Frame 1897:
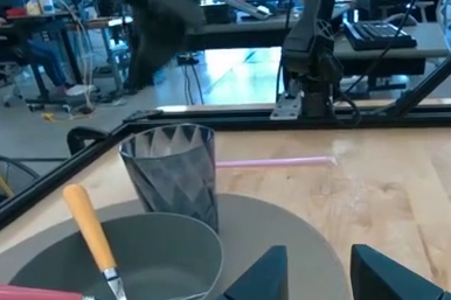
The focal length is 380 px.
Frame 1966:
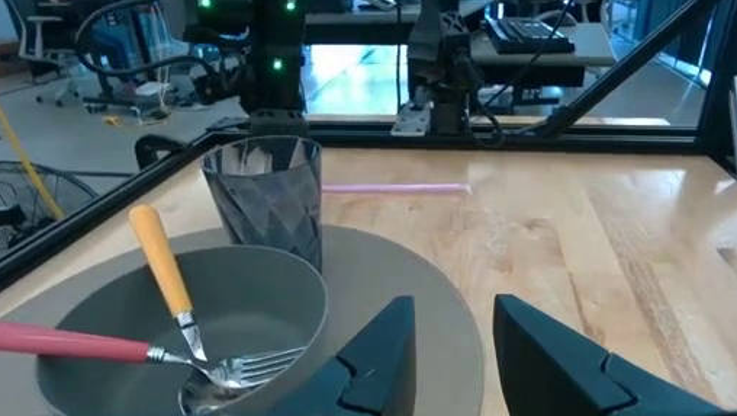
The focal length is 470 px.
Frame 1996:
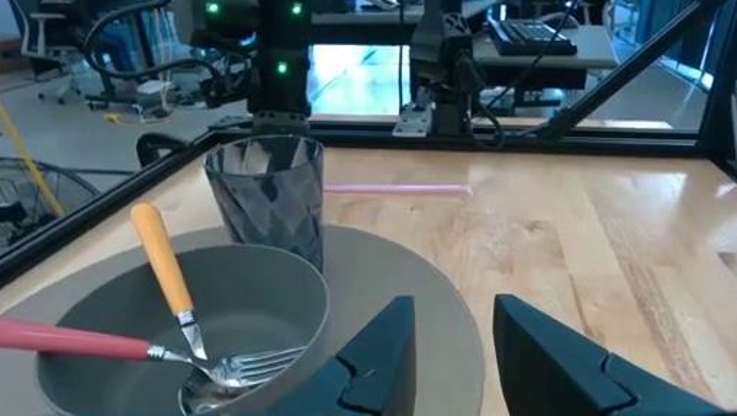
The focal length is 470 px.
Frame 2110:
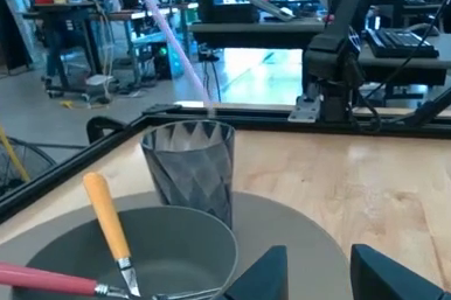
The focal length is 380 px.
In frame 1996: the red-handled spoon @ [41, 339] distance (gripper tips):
25.8 cm
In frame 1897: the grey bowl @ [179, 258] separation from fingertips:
28.0 cm
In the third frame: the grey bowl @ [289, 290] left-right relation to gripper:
left
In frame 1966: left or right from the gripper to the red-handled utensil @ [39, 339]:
left
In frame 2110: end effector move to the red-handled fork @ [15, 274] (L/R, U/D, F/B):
left by 19.7 cm, then down by 8.8 cm, then forward by 13.1 cm
